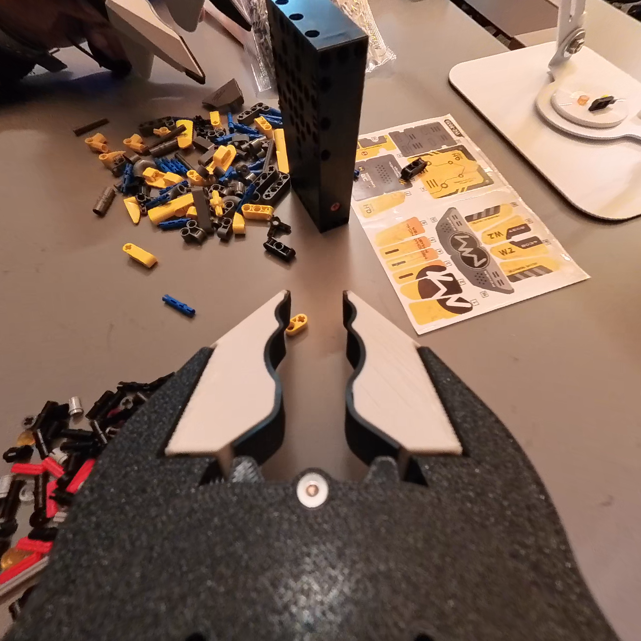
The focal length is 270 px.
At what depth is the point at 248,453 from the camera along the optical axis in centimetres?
6.6

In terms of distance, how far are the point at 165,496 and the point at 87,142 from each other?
0.312m

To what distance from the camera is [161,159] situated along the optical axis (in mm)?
229

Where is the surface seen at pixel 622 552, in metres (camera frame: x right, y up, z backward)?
(0.140, -0.108, -0.125)

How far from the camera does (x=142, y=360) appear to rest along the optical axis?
164 mm

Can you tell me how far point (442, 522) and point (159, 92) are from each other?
1.304 ft

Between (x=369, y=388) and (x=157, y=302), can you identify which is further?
(x=157, y=302)

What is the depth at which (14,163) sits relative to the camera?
0.234m

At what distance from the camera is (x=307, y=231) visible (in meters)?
0.203

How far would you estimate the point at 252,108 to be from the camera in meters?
0.251

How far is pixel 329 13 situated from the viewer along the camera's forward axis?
0.117 m

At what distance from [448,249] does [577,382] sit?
111 millimetres

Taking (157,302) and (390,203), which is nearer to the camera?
(157,302)

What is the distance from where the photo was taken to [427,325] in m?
0.172

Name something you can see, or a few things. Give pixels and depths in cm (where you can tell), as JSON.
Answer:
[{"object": "black block", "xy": [319, 114], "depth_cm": 12.7}, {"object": "grey counter", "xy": [86, 277], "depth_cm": 18.8}, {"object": "blue pin", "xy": [178, 305], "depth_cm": 17.3}, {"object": "small yellow link", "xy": [297, 324]}, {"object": "sticker sheet", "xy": [461, 225], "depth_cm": 20.3}]

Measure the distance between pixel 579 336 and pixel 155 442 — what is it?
0.744 ft

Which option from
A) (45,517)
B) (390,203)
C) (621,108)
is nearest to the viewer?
(45,517)

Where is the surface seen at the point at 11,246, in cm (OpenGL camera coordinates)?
(-22.9, 5.5, -19.9)
